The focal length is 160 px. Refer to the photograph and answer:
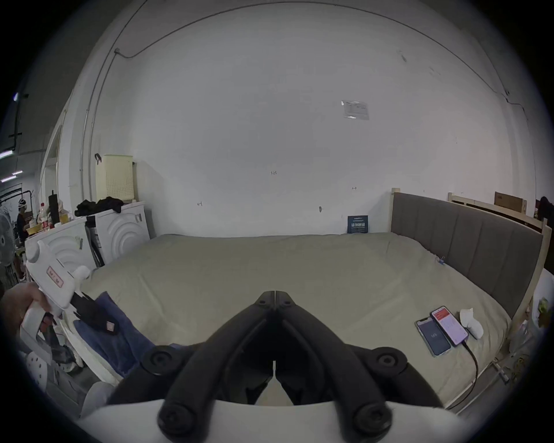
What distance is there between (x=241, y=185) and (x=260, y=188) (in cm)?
15.2

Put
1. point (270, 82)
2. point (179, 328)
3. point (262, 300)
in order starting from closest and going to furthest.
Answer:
point (262, 300), point (179, 328), point (270, 82)

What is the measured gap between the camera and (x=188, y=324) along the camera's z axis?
388 millimetres

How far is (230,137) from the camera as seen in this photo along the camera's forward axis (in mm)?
1154

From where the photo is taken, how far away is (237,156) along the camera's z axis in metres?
1.188

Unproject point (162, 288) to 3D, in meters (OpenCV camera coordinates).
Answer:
(-0.481, 0.281, 0.548)

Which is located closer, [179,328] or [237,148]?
[179,328]

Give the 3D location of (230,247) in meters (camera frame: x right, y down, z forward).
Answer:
(-0.296, 0.163, 1.003)

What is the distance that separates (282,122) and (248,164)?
1.369 ft

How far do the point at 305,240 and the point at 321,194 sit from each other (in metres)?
0.387

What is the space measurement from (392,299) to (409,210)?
723 mm

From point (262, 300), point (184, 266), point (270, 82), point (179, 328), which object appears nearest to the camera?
point (262, 300)

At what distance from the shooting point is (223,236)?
1.345 m

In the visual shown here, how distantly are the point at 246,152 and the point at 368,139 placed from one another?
0.970m

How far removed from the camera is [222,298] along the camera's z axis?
523 mm

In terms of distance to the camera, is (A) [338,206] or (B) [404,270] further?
(A) [338,206]

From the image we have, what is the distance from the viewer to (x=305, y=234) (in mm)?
1277

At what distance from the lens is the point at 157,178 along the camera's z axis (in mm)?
1285

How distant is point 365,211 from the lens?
47.01 inches

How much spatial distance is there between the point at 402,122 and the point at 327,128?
0.741m

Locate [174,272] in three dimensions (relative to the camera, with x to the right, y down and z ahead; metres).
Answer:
(-0.503, 0.247, 0.684)

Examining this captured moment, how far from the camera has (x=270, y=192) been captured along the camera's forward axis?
4.029 feet

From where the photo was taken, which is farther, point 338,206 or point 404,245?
point 338,206
